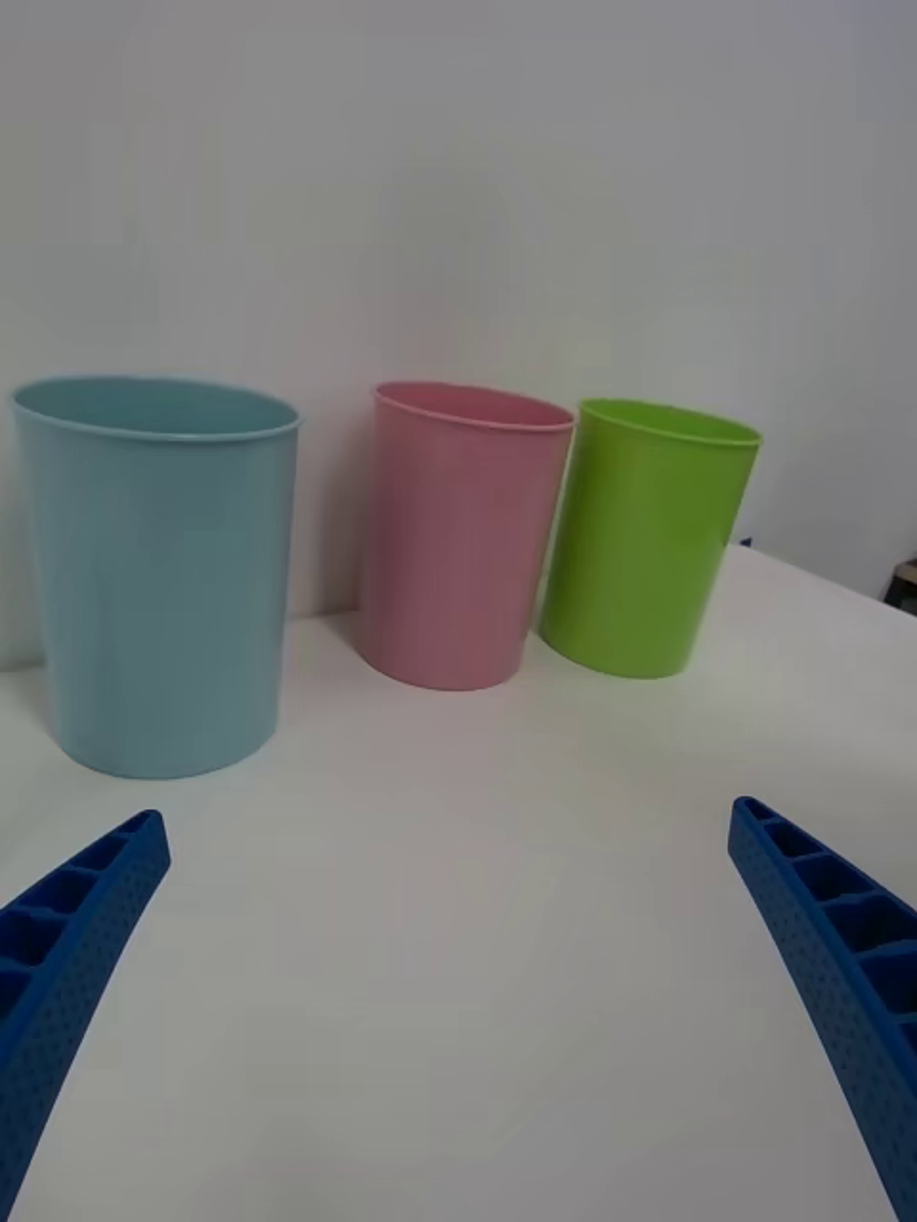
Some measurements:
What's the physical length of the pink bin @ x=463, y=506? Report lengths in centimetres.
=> ~26.3 centimetres
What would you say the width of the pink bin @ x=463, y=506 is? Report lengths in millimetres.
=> ~142 millimetres
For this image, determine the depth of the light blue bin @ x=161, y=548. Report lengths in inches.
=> ~16.0 inches
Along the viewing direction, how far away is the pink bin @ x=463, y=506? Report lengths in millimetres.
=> ~553 millimetres
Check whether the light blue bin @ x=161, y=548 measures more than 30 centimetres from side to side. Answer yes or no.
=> no
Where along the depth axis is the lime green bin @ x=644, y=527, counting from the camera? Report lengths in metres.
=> ~0.627 metres
